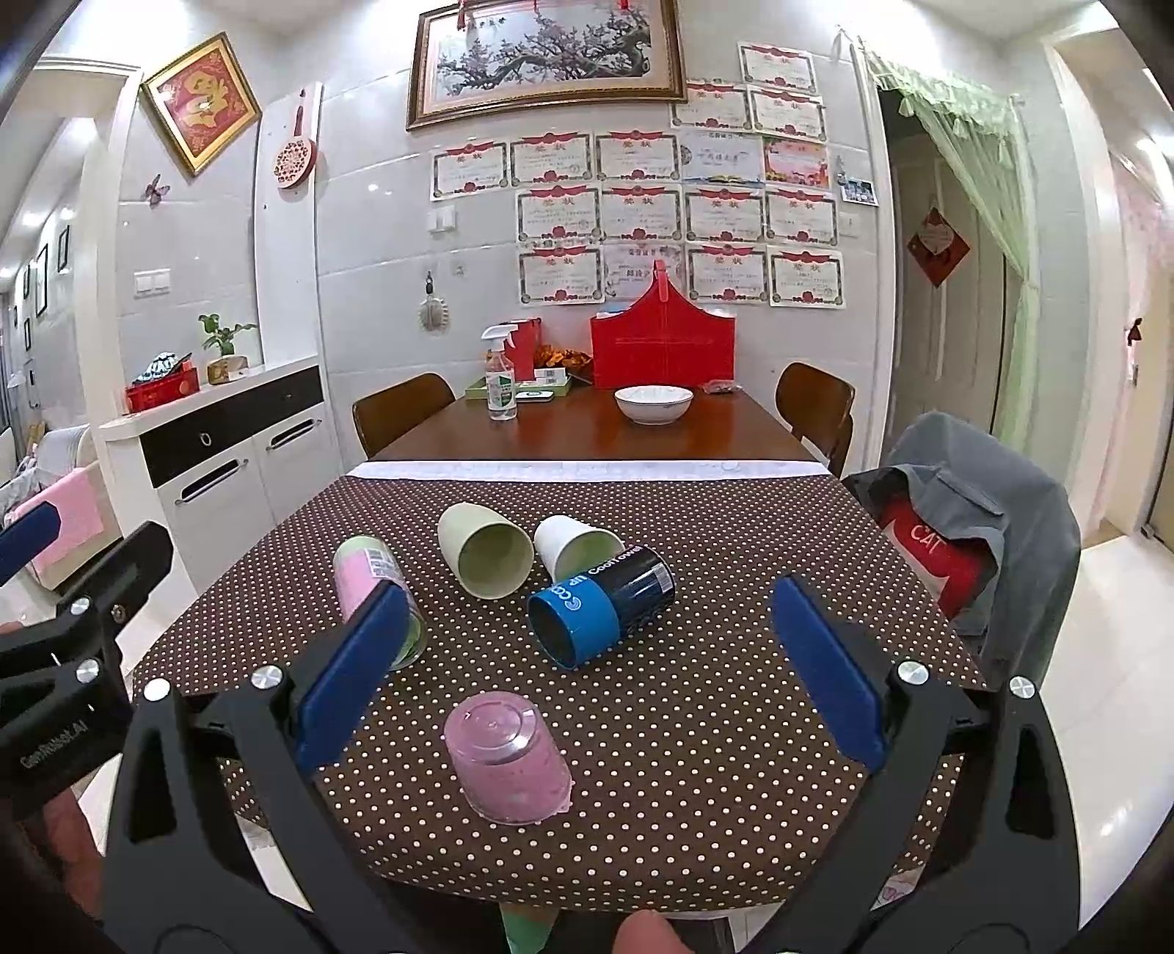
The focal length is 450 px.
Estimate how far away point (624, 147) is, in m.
1.24
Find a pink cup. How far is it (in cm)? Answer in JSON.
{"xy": [507, 759], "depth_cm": 19.4}
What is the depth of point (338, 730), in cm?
6.6
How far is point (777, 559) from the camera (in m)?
0.46
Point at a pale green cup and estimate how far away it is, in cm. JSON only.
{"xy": [486, 551], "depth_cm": 44.6}
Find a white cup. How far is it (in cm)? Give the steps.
Pixel: (569, 544)
Endpoints: (540, 556), (601, 528)
Size in the image = √((601 − 540)² + (556 − 528)²) = 67 px
Physical size ≈ 6.4 cm
Depth = focal length × physical size ÷ size in the image = 450 × 6.4 ÷ 67 = 43.0 cm
